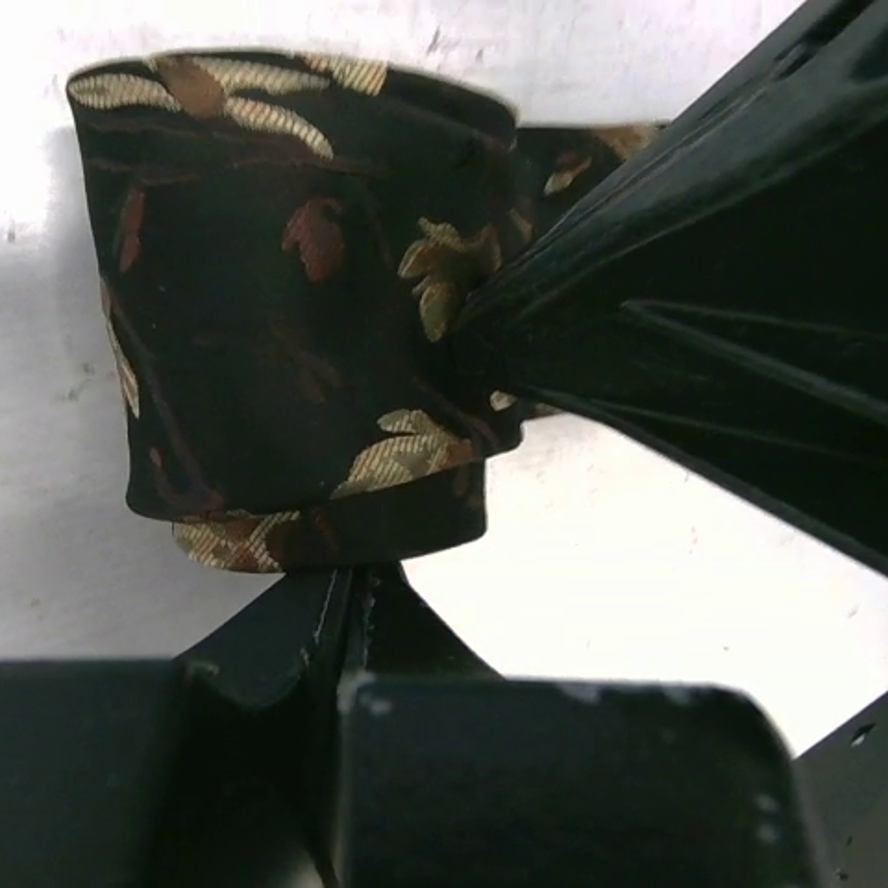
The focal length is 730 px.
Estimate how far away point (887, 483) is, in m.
0.088
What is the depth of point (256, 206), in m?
0.097
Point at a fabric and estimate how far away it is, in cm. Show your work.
Pixel: (302, 213)
Endpoints: (364, 61), (364, 563)
Size in the image = 563 - 61 = 502 px
Physical size: about 7.3 cm
Distance = focal length * physical size / size in the image = 730 * 7.3 / 502 = 10.6 cm
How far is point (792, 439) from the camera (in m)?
0.095
